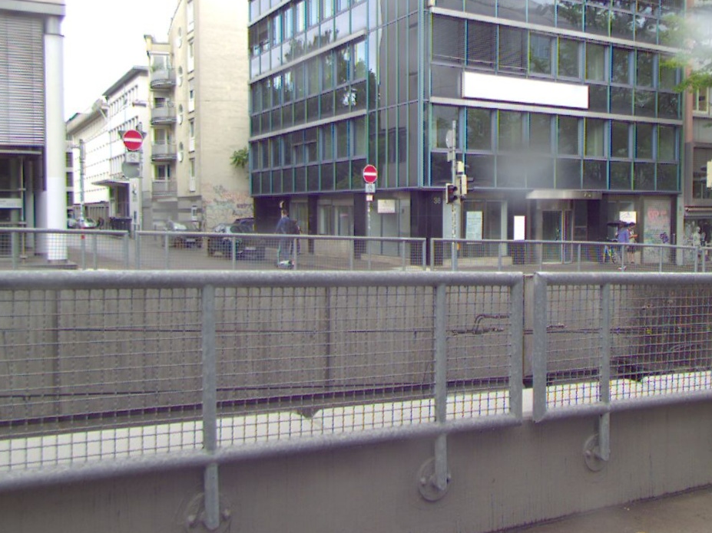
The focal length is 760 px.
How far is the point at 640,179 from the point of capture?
109ft

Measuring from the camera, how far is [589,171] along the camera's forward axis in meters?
31.5

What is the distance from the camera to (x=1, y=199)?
22.1 m

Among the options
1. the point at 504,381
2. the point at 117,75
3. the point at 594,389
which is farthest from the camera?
the point at 117,75

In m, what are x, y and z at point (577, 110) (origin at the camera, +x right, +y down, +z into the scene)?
(9.17, -6.21, 30.69)

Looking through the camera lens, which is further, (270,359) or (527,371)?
(527,371)

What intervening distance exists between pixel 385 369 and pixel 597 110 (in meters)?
22.5

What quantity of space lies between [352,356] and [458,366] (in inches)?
84.7

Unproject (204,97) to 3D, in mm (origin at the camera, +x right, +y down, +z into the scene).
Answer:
(-10520, -11430, 52974)

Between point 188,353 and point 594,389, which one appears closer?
point 188,353

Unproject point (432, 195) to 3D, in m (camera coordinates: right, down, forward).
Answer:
(2.86, -2.50, 27.77)

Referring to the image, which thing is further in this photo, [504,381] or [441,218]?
[441,218]

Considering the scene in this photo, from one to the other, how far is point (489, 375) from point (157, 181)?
49.1 metres

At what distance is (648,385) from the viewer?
1577cm

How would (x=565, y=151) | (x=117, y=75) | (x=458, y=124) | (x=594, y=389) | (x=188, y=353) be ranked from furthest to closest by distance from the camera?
(x=117, y=75), (x=565, y=151), (x=458, y=124), (x=594, y=389), (x=188, y=353)

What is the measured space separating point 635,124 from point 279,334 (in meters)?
29.6

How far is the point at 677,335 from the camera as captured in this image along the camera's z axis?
13.0ft

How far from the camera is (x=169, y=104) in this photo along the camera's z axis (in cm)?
5848

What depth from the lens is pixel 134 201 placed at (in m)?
73.2

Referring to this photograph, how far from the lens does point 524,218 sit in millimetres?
31004

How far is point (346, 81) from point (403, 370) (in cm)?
2118

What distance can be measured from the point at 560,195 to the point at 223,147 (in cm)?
2950

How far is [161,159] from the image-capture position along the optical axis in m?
60.5
